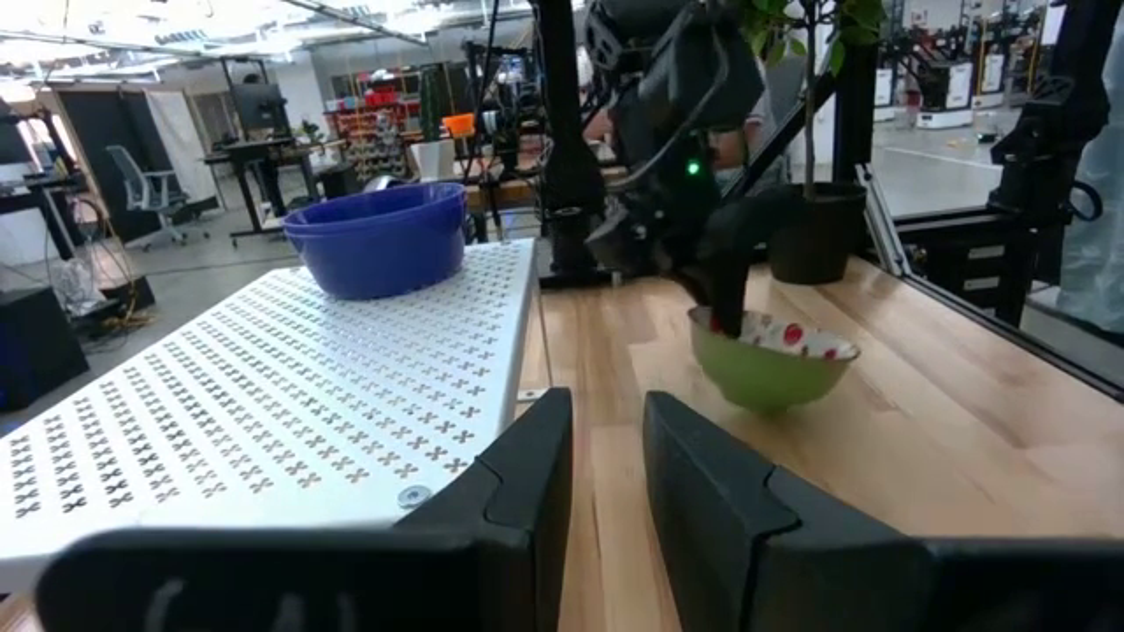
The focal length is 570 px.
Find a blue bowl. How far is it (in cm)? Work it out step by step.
Location: (376, 239)
Opposite edges: (300, 257), (461, 230)
Size in pixels = sqrt((461 - 300)^2 + (257 - 230)^2) = 163 px
Actual size ≈ 11.0 cm
Depth = focal length * actual size / size in pixels = 570 * 11.0 / 163 = 38.5 cm
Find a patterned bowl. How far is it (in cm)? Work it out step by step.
Location: (775, 369)
Opposite edges: (692, 343), (834, 384)
Size in pixels = sqrt((834 - 692)^2 + (384 - 343)^2) = 148 px
Actual size ≈ 9.6 cm
Depth = focal length * actual size / size in pixels = 570 * 9.6 / 148 = 37.0 cm
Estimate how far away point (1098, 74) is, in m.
0.635
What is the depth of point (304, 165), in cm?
384.2
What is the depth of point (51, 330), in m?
2.699
